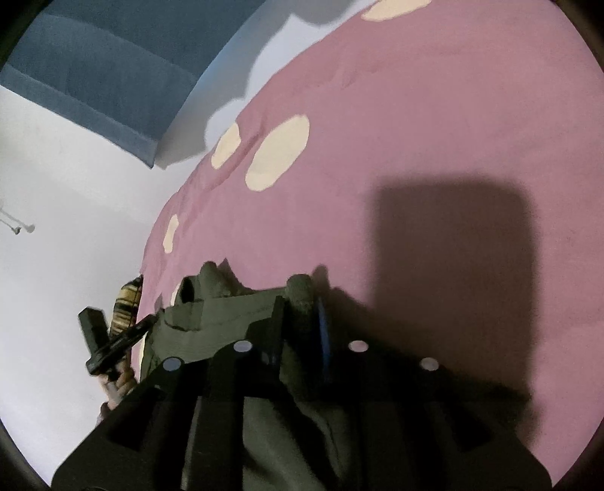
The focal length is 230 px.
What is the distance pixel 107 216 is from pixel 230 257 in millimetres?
1296

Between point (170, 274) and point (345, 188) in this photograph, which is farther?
point (170, 274)

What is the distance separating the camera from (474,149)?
0.089 m

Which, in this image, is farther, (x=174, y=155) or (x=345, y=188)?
(x=174, y=155)

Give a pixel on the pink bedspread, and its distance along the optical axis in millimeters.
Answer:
(415,132), 119 millimeters

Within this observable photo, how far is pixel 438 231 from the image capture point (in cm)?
9.9

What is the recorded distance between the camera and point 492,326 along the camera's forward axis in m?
0.068

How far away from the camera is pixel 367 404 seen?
0.053m

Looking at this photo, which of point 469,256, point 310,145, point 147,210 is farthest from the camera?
point 147,210

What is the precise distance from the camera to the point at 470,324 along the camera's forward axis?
0.076 metres

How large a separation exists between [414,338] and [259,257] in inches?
5.55

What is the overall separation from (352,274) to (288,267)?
0.055m

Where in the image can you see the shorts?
(283,434)

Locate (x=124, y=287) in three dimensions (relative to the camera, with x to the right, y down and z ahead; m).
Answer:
(-0.751, 0.174, 0.755)

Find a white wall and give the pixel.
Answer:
(57, 264)

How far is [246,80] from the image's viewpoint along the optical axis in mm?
497

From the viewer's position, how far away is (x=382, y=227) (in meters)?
0.123

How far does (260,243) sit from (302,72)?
24.3cm

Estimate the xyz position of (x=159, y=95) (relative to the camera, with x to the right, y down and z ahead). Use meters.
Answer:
(-0.363, -0.382, 0.415)

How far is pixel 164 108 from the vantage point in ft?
1.489
